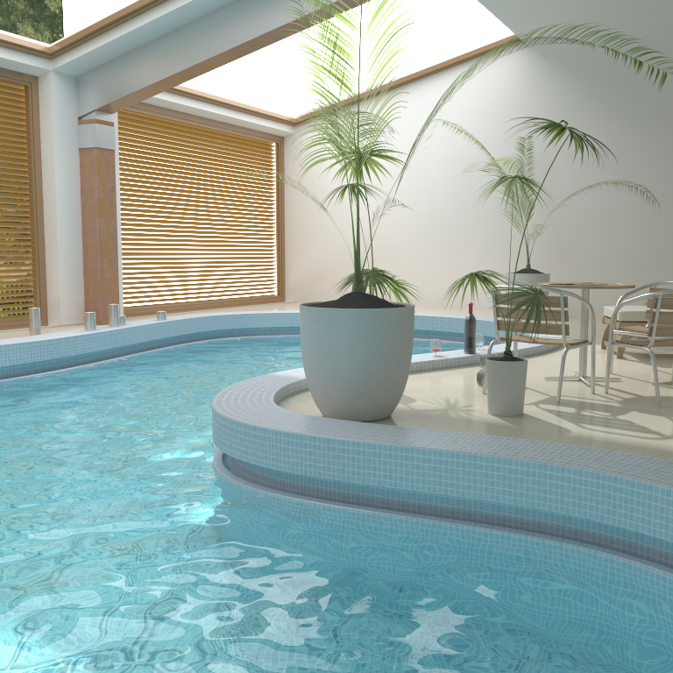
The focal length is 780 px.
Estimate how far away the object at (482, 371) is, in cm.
562.7
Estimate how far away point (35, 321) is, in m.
8.287
